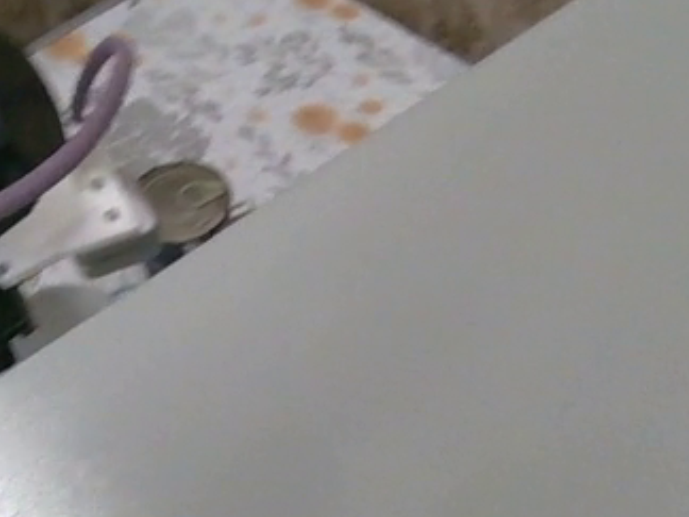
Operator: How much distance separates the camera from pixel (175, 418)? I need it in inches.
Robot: 8 inches
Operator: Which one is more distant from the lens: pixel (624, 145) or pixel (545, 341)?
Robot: pixel (624, 145)
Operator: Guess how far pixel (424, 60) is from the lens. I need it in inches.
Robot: 33 inches
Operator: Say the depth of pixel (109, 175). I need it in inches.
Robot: 15 inches
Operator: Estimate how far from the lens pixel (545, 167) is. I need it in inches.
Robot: 11 inches
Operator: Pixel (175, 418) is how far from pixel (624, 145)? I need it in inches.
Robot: 7 inches
